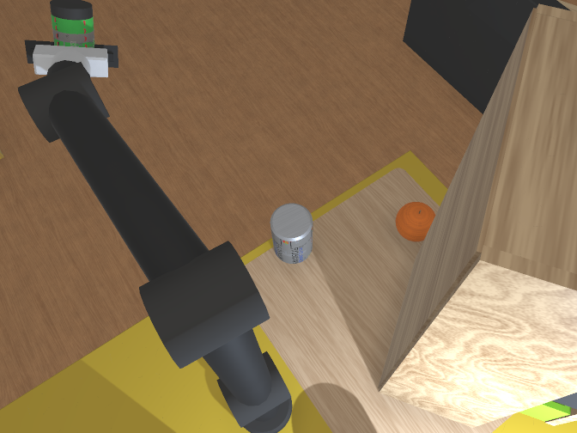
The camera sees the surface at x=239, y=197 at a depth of 2.10m.
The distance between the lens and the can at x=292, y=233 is 0.89m.
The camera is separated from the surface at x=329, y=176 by 2.13m.
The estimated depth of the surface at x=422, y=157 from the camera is 2.16m.
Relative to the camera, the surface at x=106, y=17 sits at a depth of 2.60m.
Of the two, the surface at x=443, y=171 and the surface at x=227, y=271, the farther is the surface at x=443, y=171.
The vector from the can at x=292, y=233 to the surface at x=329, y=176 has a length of 1.27m.
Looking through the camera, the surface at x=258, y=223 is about 2.04m away.
